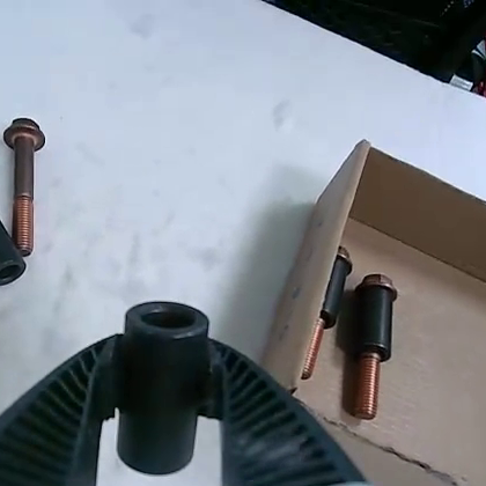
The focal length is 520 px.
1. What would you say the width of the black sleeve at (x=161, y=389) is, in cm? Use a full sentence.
The width of the black sleeve at (x=161, y=389) is 2.2 centimeters.
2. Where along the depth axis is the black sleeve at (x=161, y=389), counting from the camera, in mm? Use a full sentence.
Relative to the camera, the black sleeve at (x=161, y=389) sits at a depth of 121 millimeters.
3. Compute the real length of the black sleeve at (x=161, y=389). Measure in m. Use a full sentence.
The overall length of the black sleeve at (x=161, y=389) works out to 0.042 meters.
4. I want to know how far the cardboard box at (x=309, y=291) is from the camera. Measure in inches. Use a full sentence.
From where the picture was taken, the cardboard box at (x=309, y=291) is about 9.0 inches away.
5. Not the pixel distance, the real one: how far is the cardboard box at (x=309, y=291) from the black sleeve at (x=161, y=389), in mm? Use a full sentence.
Measured in 3D, the distance from the cardboard box at (x=309, y=291) to the black sleeve at (x=161, y=389) is 125 millimeters.
